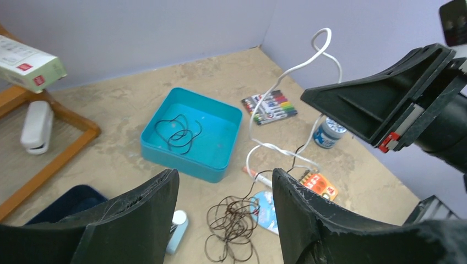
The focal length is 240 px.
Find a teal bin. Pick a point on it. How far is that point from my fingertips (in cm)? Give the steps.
Where the fingertips would meet: pixel (224, 174), depth ≈ 14.8 cm
Teal bin: pixel (224, 126), depth ≈ 60.7 cm
Ahead = object depth − fingertip depth = 60.7 − 14.8 = 45.9 cm
Right of the fingertips ≈ -2.4 cm
Down from the fingertips ≈ -4.5 cm
Straight-line distance = √(ahead² + right² + down²) = √(45.9² + (-2.4)² + (-4.5)²) = 46.2 cm
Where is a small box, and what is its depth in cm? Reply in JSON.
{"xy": [31, 68], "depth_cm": 32.5}
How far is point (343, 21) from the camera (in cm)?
65.6
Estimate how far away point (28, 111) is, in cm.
47.5
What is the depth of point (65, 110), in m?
0.474
